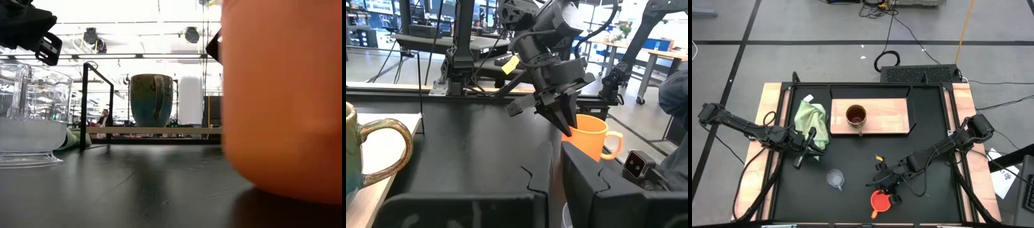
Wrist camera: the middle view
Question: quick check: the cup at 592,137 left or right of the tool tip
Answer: Right, as far as I can tell.

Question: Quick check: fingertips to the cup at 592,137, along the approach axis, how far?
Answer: 9.1 in.

